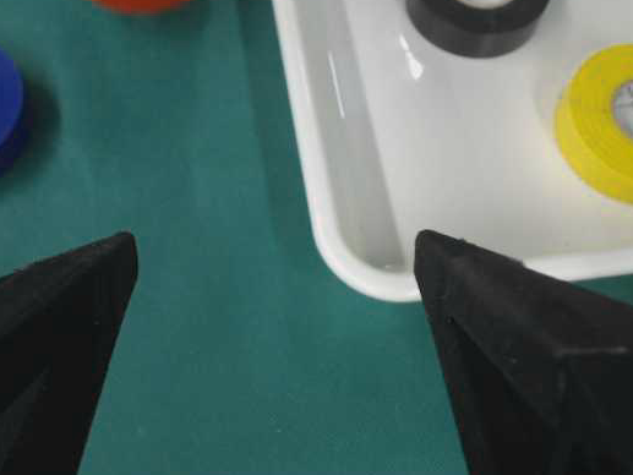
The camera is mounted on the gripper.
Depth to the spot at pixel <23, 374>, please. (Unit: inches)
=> About 4.1 in.
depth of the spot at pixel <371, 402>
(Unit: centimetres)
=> About 31.0 cm.
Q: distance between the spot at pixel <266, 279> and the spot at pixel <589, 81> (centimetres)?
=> About 17.1 cm.
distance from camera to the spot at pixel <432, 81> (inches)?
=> About 14.8 in.
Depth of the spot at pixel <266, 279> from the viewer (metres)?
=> About 0.327 m.
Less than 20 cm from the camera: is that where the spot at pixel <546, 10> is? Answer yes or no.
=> No.
